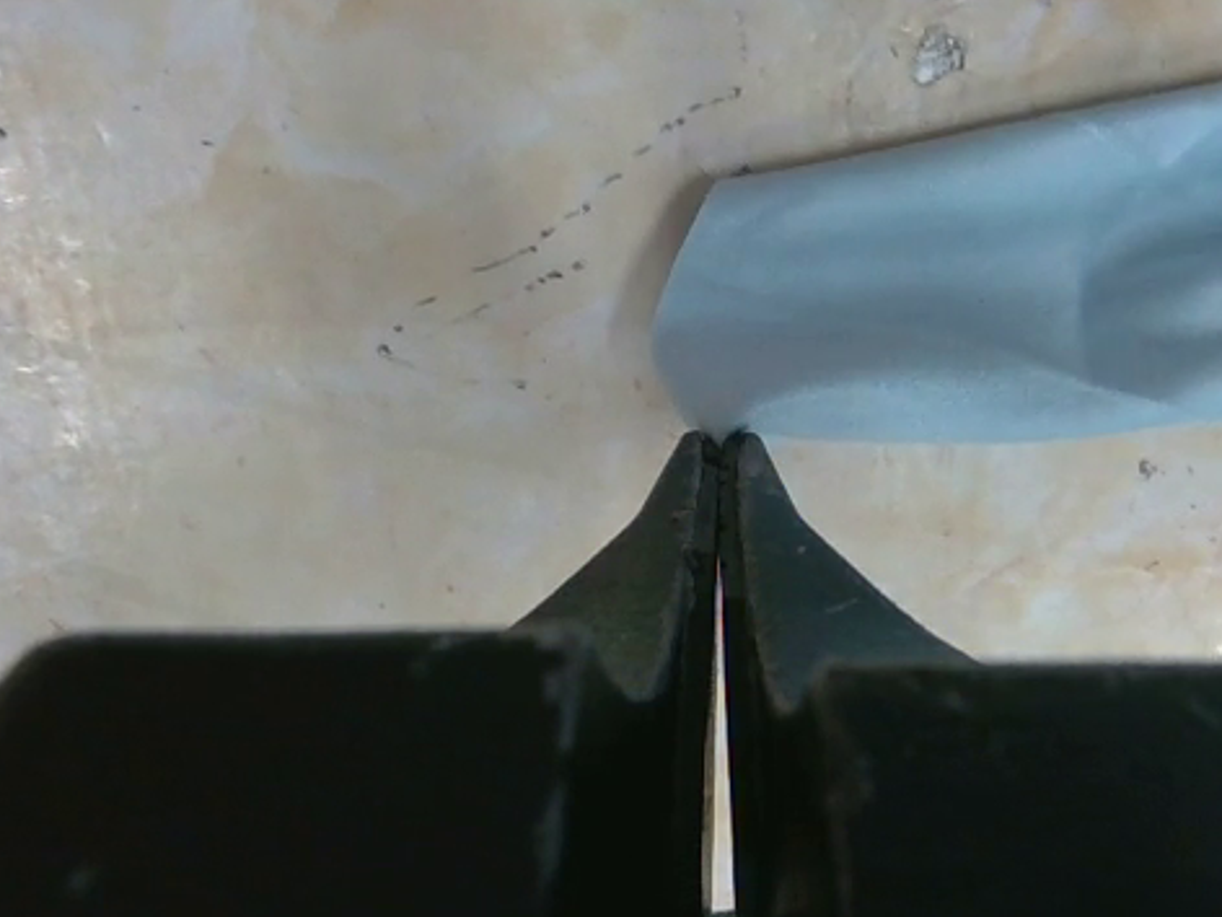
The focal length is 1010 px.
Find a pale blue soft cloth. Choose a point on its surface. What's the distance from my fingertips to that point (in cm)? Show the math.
Where the fingertips would meet: at (723, 461), depth ~ 14.9 cm
Pale blue soft cloth: at (1184, 257), depth ~ 17.2 cm
Forward = object depth - fingertip depth = 17.2 - 14.9 = 2.3 cm
Right of the fingertips ~ 7.9 cm
Down from the fingertips ~ -3.2 cm
Total distance = sqrt(forward**2 + right**2 + down**2) = sqrt(2.3**2 + 7.9**2 + (-3.2)**2) = 8.8 cm
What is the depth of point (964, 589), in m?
0.19
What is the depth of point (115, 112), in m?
0.14
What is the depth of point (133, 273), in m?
0.14
